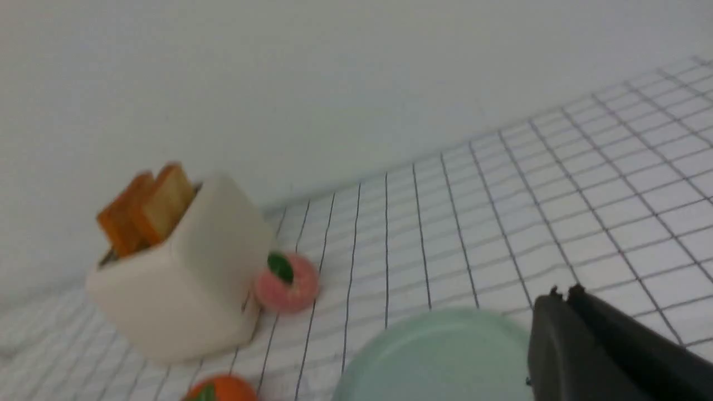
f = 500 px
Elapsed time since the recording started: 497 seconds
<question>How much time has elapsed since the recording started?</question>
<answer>497 seconds have elapsed since the recording started.</answer>
<question>Tell me how far into the scene the point at (573, 283) sits, measured from the camera. I need it in inches.</question>
<answer>Roughly 18.5 inches.</answer>
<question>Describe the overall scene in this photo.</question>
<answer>A slightly blurry view shows a white surface marked with a dark grid, with a plain pale wall behind it. A white toaster holding brown slices stands at the left, near a pink round item and a red-orange one with green on top, and a pale green plate lies in the foreground. Part of a dark gripper shows at the lower right.</answer>
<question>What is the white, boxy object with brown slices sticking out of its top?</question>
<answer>It looks like a toaster with slices of bread in it.</answer>
<question>depth of the point at (169, 200) relative to the plate at (434, 356), how much more
I need it in inches.</question>
<answer>Roughly 4.6 inches.</answer>
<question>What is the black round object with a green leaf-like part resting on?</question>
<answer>The round object with the green leaf-like part near the middle is pink, not black, and it rests on a white surface with a dark grid.</answer>
